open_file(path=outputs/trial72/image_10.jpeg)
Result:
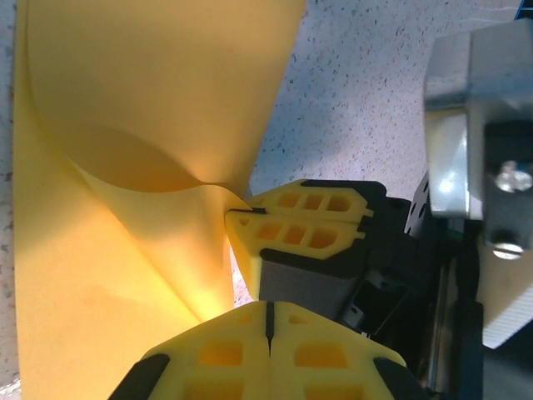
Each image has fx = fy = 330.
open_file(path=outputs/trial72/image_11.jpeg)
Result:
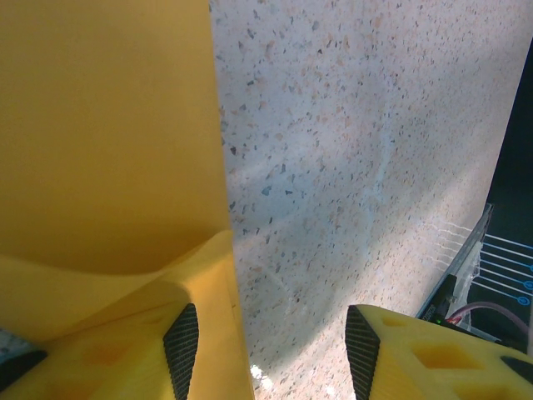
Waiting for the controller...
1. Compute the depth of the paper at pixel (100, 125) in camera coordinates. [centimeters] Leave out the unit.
6.4
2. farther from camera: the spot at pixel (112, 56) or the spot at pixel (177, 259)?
spot at pixel (177, 259)
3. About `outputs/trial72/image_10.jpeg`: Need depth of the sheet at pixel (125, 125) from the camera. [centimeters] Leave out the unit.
10.4
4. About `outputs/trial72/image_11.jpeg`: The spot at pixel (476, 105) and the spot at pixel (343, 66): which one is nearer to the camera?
spot at pixel (343, 66)
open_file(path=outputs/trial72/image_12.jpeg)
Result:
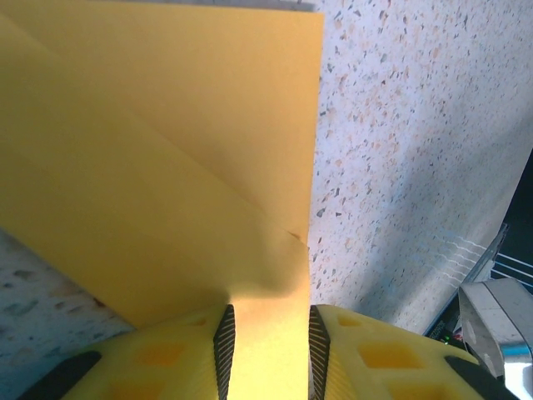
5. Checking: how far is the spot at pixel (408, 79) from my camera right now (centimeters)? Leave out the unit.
12.3
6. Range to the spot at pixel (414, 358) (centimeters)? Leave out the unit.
6.2
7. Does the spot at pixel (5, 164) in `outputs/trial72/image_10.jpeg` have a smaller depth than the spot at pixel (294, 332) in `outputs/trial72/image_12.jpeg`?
yep
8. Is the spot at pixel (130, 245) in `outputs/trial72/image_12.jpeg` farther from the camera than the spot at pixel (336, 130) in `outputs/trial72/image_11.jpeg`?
nope
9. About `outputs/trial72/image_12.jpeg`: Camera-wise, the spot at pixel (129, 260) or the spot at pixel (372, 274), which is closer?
spot at pixel (129, 260)
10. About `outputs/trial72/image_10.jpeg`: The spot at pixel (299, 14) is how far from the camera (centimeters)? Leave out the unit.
14.4
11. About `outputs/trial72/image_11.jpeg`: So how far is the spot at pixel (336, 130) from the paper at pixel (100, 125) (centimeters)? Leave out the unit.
8.9
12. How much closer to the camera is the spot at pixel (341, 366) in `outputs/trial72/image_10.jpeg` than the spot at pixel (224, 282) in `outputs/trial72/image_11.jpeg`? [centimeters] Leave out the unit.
3.7
